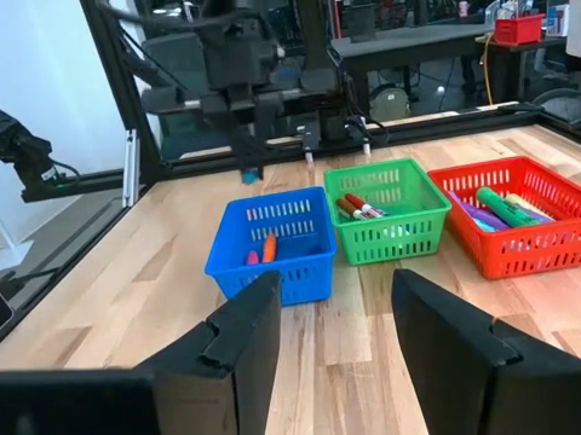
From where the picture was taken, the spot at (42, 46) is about 2.44 m away.
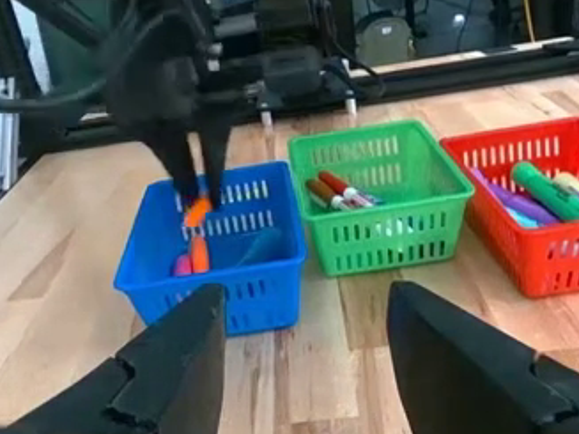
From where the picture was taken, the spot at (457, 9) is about 2.79 m away.
